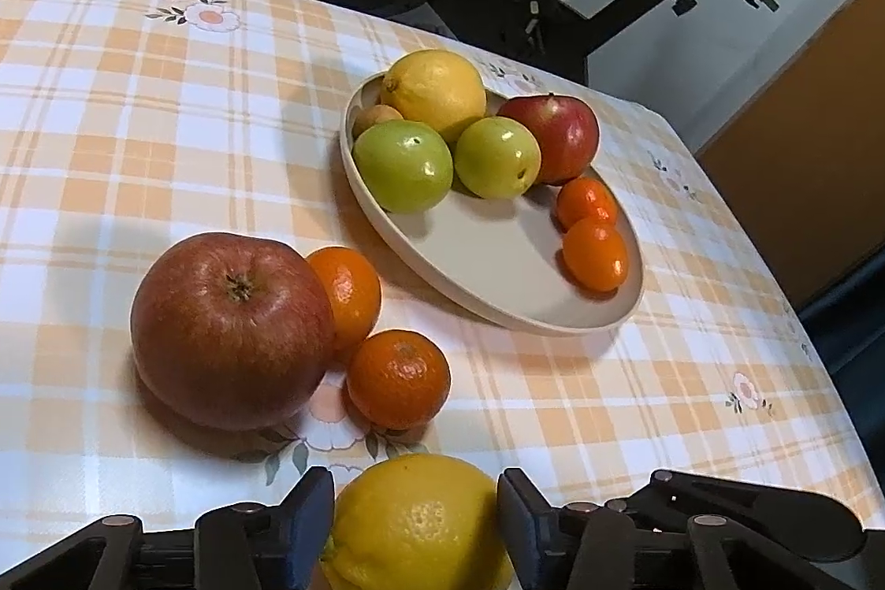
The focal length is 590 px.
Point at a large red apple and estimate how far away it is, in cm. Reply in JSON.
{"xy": [229, 316], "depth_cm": 15.8}
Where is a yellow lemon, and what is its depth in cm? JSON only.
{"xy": [414, 547], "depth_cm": 14.1}
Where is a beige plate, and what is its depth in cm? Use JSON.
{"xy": [492, 255], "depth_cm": 30.5}
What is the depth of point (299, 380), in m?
0.175
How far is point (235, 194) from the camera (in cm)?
25.2
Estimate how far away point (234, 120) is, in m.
0.278
